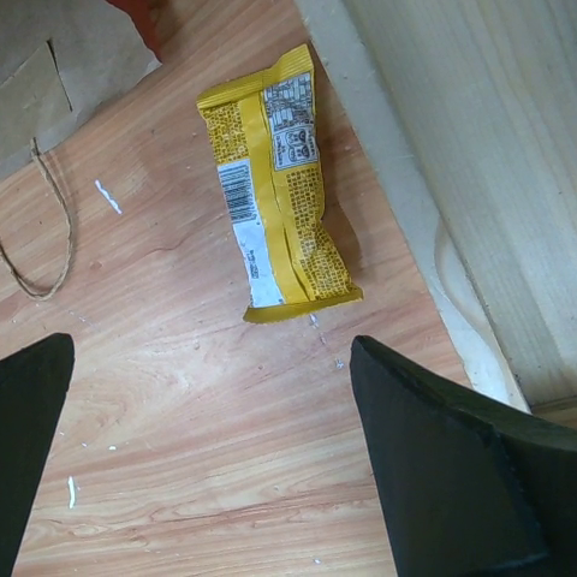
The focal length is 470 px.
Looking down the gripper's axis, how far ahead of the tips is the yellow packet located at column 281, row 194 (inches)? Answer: 3.8 in
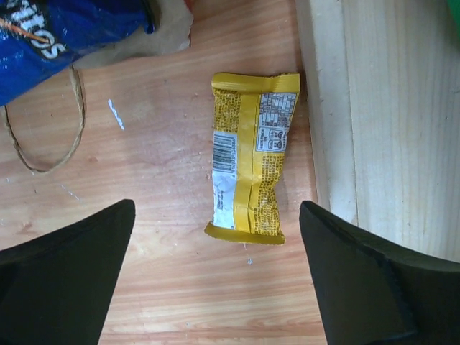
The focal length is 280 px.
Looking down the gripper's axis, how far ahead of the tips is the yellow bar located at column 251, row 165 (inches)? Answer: 2.0 in
